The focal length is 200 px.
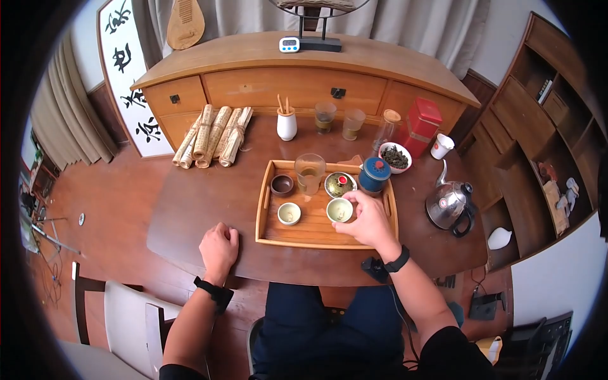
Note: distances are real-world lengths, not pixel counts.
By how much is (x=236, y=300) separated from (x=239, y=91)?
1.029 m

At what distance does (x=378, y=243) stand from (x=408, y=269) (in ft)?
0.296

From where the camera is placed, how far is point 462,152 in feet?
4.590

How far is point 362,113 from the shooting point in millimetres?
616

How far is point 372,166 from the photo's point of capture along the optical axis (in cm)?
47.0

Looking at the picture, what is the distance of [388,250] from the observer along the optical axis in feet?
1.156

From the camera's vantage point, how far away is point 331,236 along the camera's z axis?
487mm

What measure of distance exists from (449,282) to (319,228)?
93.9cm

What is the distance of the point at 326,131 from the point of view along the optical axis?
2.268ft

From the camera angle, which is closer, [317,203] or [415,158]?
[317,203]

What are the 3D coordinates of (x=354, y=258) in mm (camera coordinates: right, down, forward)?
(94, 167, 468)

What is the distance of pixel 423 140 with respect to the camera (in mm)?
590

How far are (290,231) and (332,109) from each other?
41.6 centimetres

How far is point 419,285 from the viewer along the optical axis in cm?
32.5

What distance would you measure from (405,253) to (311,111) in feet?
2.051

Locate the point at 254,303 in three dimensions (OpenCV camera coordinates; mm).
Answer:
(-345, 610, 910)

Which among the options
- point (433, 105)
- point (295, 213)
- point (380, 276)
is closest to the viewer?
point (380, 276)

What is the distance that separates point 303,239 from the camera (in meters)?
0.476

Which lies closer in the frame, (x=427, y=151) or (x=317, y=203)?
(x=317, y=203)

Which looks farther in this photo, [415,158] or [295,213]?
[415,158]

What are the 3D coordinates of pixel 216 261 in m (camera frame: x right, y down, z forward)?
(-0.229, 0.155, 0.383)

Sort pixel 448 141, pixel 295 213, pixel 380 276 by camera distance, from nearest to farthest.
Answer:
pixel 380 276 < pixel 295 213 < pixel 448 141

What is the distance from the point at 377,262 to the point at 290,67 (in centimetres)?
62.6
